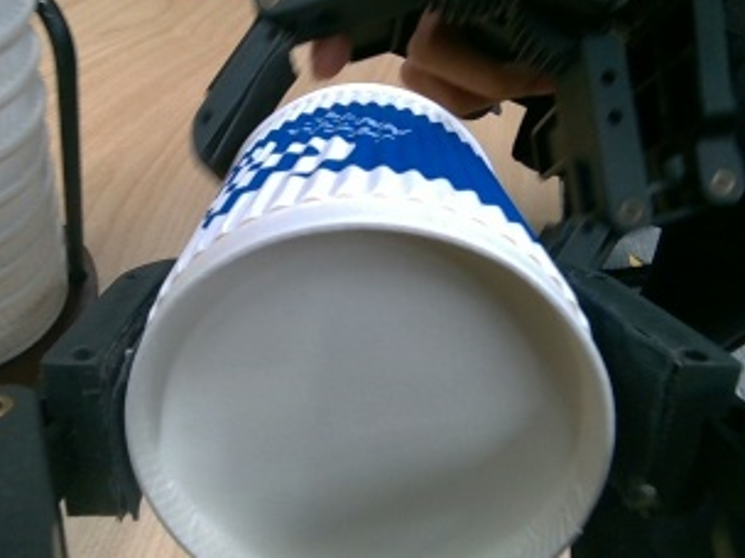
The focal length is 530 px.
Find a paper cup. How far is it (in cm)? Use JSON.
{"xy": [368, 402], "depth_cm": 6.9}
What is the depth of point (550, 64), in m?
0.13
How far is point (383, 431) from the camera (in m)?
0.07
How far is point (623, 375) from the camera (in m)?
0.07
